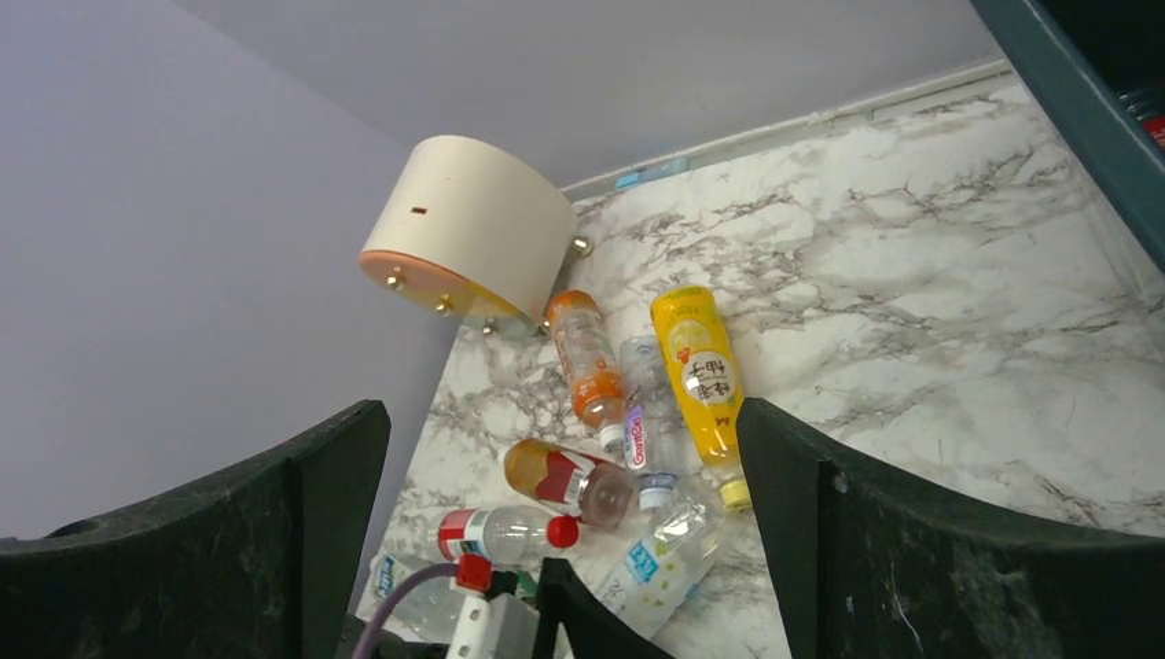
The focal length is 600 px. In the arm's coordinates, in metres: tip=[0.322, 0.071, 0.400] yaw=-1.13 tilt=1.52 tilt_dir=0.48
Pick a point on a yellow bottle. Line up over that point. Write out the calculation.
Yellow bottle: pixel (690, 326)
Where the gripper would land: (972, 616)
Error right in the image ~ -0.136 m
Error up in the image ~ 0.267 m
Image right, in the arm's axes = (cos(yaw), sin(yaw)) = (cos(-1.13), sin(-1.13)) = (0.427, -0.904)
Image up, in the arm's axes = (-sin(yaw), cos(yaw)) = (0.904, 0.427)
Move = error right * image right + error up * image up = -0.136 * (0.427, -0.904) + 0.267 * (0.904, 0.427) = (0.183, 0.237) m
Target = tip + move = (0.322, 0.071) + (0.183, 0.237) = (0.505, 0.308) m
Length of the move = sqrt(0.183**2 + 0.237**2) = 0.299 m
Lined up already (within 0.02 m)? 0.299 >= 0.02, so no
